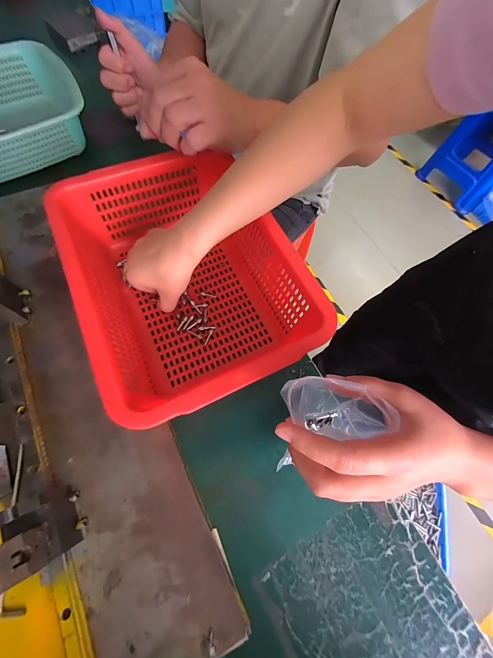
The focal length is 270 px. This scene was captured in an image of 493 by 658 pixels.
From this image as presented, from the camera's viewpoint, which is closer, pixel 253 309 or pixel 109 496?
pixel 109 496

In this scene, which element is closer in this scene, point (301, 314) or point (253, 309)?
point (301, 314)

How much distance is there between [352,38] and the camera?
1.136ft

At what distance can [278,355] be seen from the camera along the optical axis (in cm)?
25.4

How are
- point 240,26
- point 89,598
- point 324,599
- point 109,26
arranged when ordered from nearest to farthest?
1. point 89,598
2. point 324,599
3. point 109,26
4. point 240,26

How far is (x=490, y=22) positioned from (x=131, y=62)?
0.493m

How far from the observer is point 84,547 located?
0.244 m

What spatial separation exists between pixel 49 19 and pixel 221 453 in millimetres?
966

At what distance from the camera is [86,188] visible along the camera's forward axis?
1.051ft

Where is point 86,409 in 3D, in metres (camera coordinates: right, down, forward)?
(-0.177, 0.089, 0.297)

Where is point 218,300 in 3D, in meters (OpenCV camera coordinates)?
(-0.039, -0.041, 0.376)

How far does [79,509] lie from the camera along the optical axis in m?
0.258

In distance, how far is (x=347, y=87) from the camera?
0.207 metres

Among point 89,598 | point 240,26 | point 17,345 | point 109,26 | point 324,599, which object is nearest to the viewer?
point 89,598

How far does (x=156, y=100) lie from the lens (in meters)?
0.268

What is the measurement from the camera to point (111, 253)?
0.376 m

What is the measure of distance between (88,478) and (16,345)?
16.9 cm

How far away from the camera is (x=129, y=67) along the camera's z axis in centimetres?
41.9

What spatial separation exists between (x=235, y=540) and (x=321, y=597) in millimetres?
96

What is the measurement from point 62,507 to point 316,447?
0.238m

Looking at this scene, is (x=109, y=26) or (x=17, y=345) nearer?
(x=17, y=345)

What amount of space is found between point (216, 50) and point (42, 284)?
50.6cm

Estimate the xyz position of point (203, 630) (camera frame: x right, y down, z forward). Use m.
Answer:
(-0.036, 0.257, 0.229)
